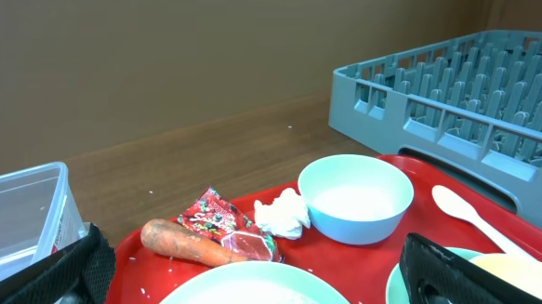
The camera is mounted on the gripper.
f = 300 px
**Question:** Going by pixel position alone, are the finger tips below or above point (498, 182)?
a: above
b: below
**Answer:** b

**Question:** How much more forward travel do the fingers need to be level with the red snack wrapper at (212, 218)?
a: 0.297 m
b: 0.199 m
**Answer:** b

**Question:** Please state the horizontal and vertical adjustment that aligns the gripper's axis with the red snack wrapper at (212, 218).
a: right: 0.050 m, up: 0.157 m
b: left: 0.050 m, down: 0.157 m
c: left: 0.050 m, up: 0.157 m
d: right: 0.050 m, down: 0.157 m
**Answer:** b

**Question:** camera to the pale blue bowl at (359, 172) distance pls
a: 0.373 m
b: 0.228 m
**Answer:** a

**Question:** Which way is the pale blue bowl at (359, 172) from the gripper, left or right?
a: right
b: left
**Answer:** a

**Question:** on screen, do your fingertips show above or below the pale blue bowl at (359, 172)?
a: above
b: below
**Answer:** b

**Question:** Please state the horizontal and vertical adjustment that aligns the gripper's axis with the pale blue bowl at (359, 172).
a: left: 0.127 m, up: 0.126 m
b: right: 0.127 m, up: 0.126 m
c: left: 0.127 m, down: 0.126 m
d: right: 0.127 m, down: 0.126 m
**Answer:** d

